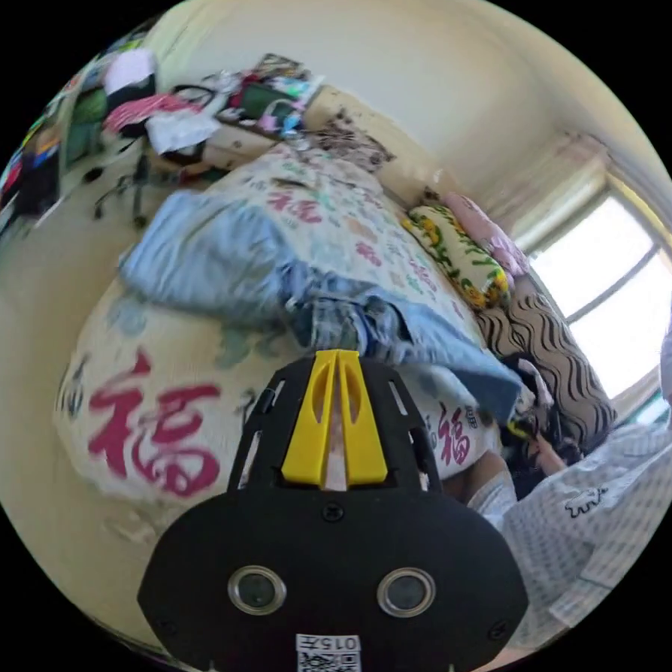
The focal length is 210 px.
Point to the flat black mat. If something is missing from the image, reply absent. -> absent
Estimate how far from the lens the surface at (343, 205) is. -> 90.0 cm
